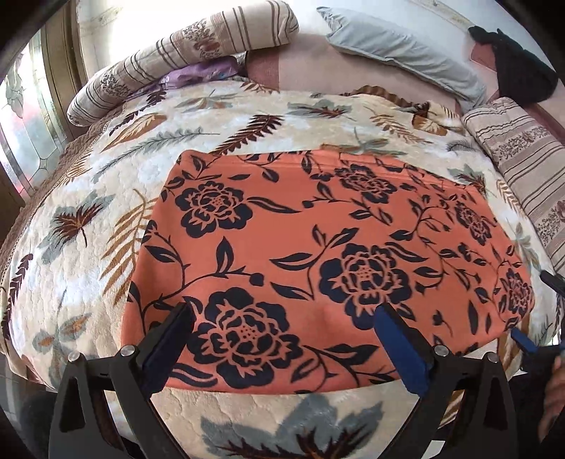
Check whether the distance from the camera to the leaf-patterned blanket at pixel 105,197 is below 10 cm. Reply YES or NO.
NO.
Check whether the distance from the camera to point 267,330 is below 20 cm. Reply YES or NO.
YES.
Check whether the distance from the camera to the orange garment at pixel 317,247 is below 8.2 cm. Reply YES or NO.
NO.
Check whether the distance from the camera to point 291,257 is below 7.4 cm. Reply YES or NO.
NO.
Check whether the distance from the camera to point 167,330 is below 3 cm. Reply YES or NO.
NO.
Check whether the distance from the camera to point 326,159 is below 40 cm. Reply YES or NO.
YES.
